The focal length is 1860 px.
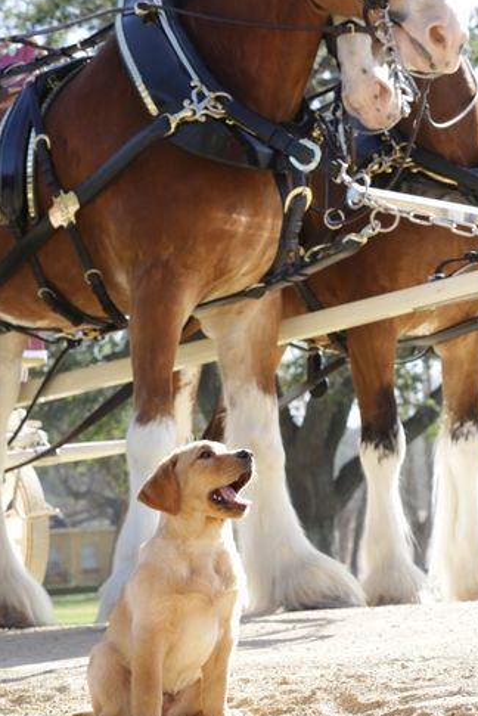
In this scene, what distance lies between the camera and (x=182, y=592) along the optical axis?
17.0 feet

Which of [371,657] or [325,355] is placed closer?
[371,657]

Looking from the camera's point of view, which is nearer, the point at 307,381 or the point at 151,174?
the point at 151,174

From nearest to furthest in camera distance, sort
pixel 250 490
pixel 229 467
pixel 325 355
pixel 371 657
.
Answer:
pixel 229 467 → pixel 371 657 → pixel 250 490 → pixel 325 355

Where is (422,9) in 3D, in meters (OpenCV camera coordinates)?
(0.65, -1.24, 6.61)

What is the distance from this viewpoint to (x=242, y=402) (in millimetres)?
8066

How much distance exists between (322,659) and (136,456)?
122 cm

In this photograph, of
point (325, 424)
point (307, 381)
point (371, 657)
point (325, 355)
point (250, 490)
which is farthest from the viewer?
point (325, 424)

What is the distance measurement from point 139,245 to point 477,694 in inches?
101

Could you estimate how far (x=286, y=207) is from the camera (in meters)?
7.08

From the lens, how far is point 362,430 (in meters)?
8.63

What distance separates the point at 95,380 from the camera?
8782mm

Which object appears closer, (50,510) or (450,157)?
(450,157)

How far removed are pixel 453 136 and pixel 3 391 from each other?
2.46 meters

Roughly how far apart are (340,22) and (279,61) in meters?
0.32

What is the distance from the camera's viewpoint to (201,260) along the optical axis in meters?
7.03

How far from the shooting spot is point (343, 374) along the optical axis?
70.1 feet

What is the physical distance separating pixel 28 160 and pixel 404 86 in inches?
61.5

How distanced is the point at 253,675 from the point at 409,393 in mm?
17586

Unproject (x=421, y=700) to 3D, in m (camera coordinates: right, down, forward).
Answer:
(0.51, 0.96, 5.21)

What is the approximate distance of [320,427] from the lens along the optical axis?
21.1m

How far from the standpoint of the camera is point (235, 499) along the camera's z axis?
5147 millimetres

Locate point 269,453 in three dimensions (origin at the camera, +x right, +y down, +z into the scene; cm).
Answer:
(13, 42, 808)
